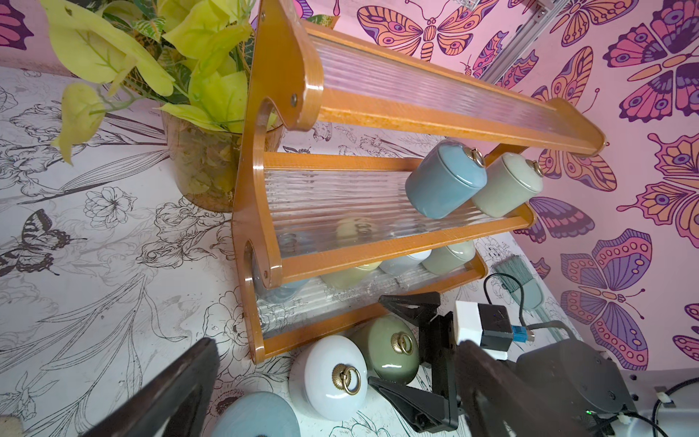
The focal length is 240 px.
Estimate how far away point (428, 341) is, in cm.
33.1
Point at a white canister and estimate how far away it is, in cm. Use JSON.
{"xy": [328, 384], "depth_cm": 25.0}
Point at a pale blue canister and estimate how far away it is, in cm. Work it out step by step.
Pixel: (450, 175)
Edges: (425, 158), (467, 200)
Span in pixels = √((467 − 425)² + (200 − 158)²) = 59 px
Physical span ≈ 7.1 cm
Distance from the camera = focal length × physical span ÷ span in pixels = 240 × 7.1 ÷ 59 = 28.9 cm
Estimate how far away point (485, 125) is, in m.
0.217
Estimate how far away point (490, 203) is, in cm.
39.1
